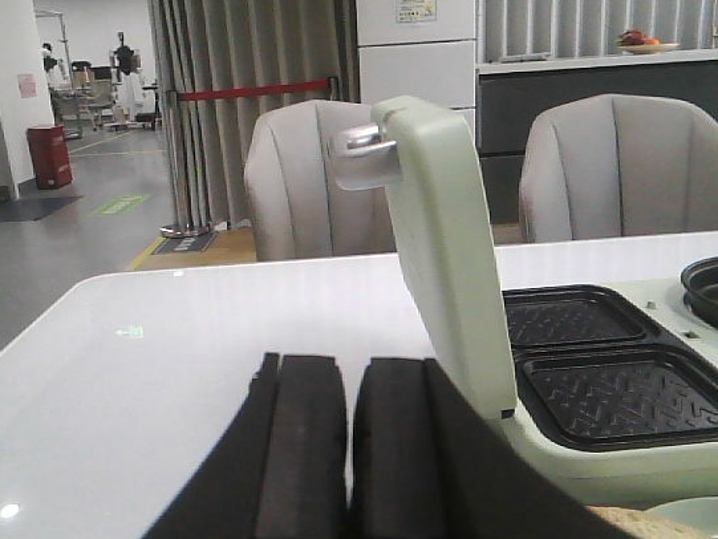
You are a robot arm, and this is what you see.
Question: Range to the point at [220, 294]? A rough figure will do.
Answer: 804 millimetres, roughly.

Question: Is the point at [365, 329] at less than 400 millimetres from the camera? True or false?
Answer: False

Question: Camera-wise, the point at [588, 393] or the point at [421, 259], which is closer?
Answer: The point at [421, 259], by the look of it.

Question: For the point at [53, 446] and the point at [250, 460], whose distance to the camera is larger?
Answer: That would be the point at [53, 446].

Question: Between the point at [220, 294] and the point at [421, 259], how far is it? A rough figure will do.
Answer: 495 millimetres or so.

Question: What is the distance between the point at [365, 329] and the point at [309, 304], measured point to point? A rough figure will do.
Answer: I get 102 millimetres.

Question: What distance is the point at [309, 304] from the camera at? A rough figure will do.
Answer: Looks like 757 millimetres.

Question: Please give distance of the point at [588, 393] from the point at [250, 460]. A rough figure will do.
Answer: Somewhere around 381 millimetres.

